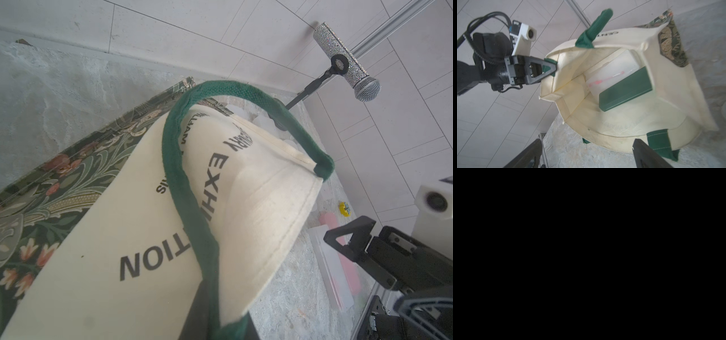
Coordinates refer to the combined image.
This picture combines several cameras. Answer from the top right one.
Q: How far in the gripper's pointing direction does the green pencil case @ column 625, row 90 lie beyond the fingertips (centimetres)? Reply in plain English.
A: That'd be 17.9 centimeters.
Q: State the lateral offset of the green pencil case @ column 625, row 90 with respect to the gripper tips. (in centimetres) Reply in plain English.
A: I'd say 10.8 centimeters right.
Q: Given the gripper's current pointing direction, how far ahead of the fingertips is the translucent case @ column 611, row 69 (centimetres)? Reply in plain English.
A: About 24.1 centimeters, forward only.
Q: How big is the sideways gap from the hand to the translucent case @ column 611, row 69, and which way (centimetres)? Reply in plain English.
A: Approximately 7.4 centimeters right.
